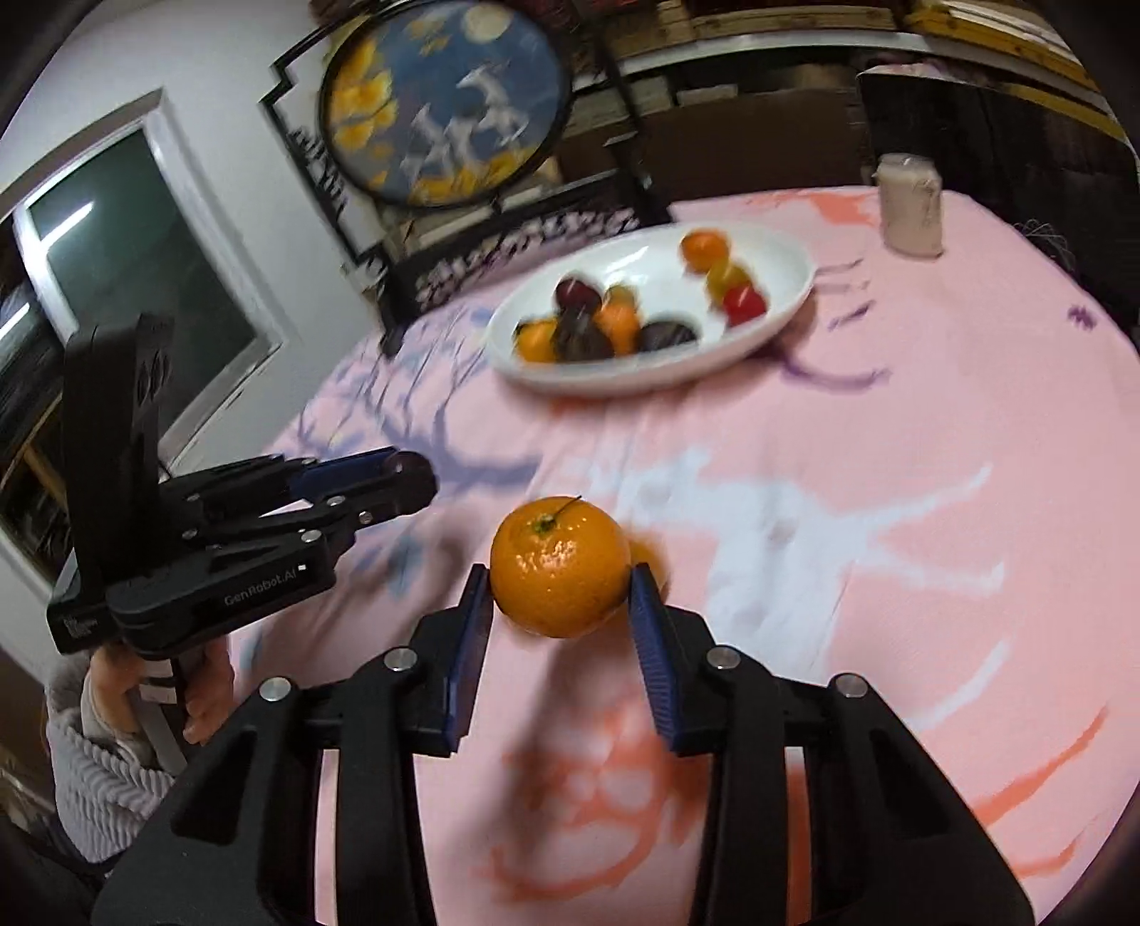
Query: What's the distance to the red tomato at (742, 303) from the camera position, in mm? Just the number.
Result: 245
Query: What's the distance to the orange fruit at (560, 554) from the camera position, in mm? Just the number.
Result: 114
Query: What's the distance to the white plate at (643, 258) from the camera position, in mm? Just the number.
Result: 387
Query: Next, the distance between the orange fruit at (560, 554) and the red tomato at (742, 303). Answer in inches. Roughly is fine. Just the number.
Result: 8
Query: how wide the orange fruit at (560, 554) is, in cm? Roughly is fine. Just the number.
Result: 4
